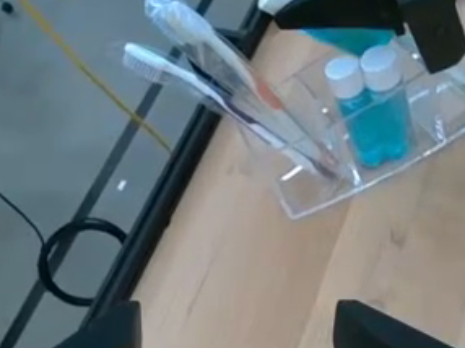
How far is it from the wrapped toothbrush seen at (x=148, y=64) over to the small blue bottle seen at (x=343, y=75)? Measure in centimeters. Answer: 13.0 cm
